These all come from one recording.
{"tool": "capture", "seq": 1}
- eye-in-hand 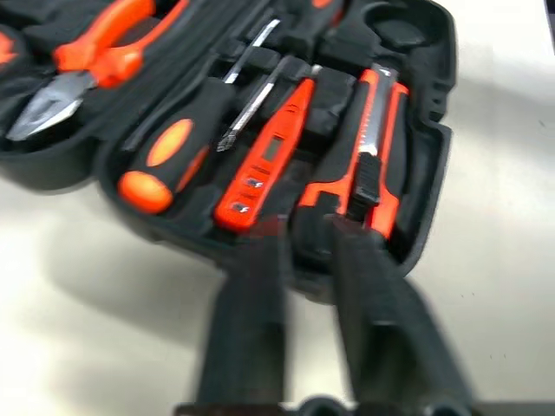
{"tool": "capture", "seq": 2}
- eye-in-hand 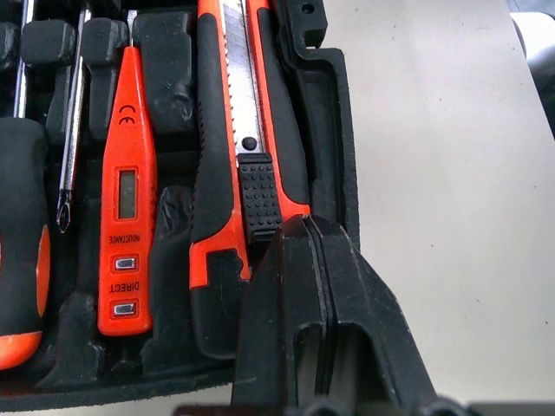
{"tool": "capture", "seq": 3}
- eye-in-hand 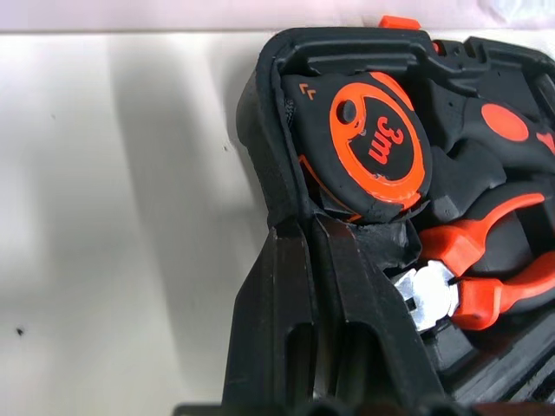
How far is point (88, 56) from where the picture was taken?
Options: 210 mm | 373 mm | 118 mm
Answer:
118 mm
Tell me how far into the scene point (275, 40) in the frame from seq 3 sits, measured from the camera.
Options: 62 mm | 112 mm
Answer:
112 mm
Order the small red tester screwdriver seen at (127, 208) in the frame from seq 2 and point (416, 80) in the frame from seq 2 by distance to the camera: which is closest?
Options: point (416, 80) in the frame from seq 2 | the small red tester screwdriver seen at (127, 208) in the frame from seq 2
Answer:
the small red tester screwdriver seen at (127, 208) in the frame from seq 2
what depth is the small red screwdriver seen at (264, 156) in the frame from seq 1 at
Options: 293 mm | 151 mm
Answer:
151 mm
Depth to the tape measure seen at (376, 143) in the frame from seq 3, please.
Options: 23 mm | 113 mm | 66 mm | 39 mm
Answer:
113 mm
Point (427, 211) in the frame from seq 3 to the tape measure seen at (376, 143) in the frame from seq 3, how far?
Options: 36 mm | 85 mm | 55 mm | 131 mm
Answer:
36 mm
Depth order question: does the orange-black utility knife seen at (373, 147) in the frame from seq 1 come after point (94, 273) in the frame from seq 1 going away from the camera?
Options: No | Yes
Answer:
Yes
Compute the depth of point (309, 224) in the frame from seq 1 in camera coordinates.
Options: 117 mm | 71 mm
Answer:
117 mm
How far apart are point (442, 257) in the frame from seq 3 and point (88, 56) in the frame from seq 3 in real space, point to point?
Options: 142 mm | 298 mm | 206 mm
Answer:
142 mm
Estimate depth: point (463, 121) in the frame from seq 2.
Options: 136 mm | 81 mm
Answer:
136 mm
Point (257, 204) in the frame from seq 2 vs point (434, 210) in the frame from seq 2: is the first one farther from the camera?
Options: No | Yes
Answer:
No
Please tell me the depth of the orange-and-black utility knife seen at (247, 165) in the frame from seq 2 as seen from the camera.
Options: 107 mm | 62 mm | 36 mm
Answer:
107 mm
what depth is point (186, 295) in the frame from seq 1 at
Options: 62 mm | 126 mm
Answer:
126 mm
